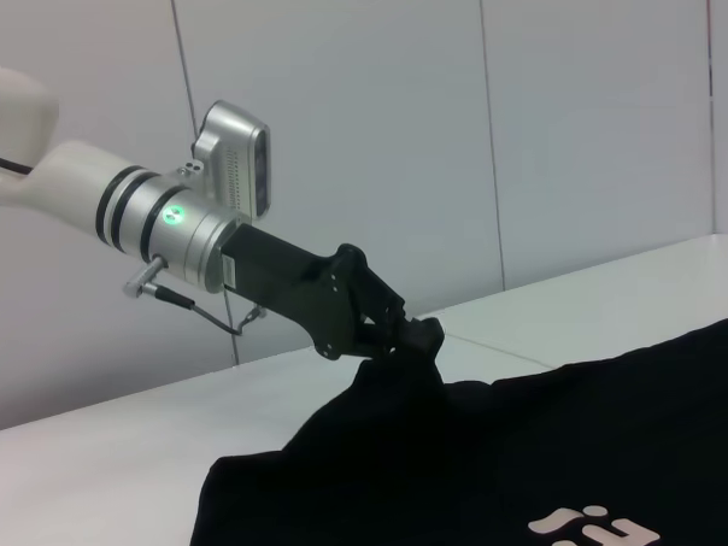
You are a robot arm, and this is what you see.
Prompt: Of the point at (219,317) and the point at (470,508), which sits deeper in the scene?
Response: The point at (219,317).

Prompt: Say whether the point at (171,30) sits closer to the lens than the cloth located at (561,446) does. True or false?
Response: False.

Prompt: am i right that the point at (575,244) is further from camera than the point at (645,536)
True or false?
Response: True.

